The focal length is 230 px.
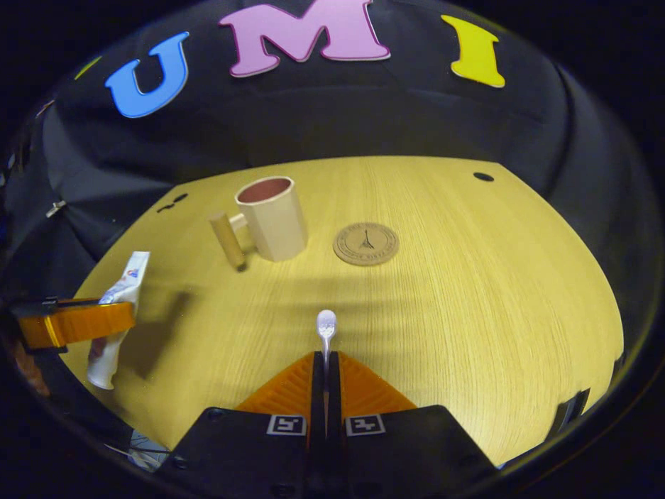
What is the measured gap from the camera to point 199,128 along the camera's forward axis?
0.46 m

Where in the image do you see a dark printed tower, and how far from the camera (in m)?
(365, 244), 0.299 m

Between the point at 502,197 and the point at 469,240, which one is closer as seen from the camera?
the point at 469,240

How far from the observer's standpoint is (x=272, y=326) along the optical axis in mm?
219

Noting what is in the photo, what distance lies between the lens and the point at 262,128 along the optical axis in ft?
1.61

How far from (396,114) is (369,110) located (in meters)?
0.07

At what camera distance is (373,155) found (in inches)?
22.39

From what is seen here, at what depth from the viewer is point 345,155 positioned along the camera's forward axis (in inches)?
22.49

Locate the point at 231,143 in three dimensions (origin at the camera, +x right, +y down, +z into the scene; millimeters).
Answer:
(-271, -335, 521)

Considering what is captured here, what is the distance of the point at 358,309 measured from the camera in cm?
22.5

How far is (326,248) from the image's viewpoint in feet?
1.00

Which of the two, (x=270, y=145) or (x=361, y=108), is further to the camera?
(x=270, y=145)

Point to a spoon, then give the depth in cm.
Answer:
(326, 327), 14.1 cm

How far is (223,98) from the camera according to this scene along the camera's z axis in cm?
39.6

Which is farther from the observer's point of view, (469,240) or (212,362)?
(469,240)

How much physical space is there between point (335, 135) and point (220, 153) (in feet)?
1.08

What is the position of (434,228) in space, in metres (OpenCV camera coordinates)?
(0.151, -0.036, 0.311)

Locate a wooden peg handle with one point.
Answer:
(230, 244)

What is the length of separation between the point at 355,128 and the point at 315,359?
1.864ft

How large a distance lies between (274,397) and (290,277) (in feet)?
0.63
